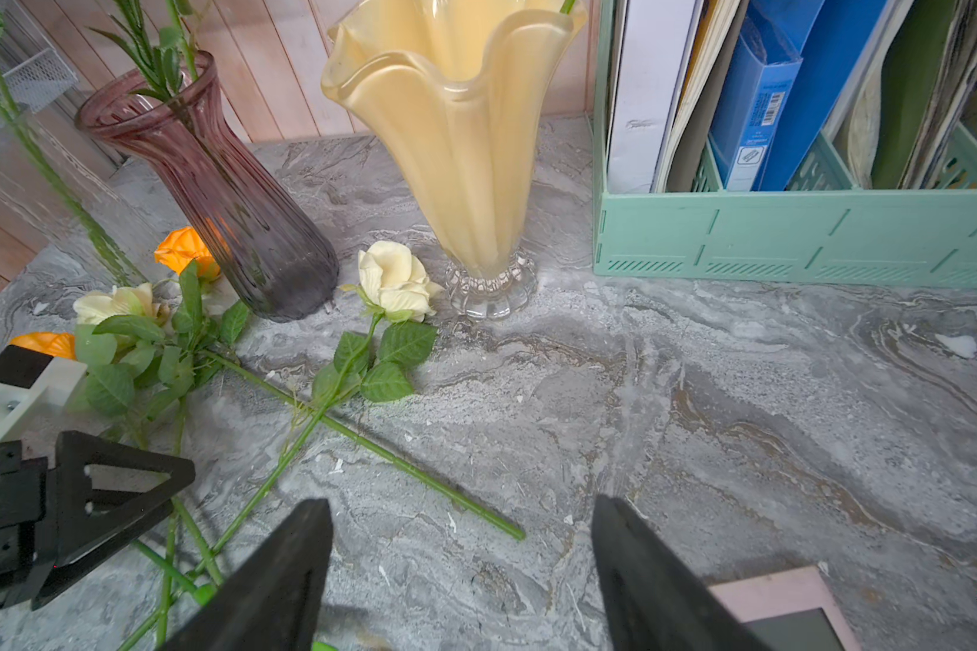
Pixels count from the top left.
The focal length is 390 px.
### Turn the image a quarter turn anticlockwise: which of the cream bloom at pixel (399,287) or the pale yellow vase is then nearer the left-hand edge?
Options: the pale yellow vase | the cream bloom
the pale yellow vase

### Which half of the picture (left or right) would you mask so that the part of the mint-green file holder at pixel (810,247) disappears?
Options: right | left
right

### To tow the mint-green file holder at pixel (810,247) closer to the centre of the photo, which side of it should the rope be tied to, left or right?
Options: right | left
left

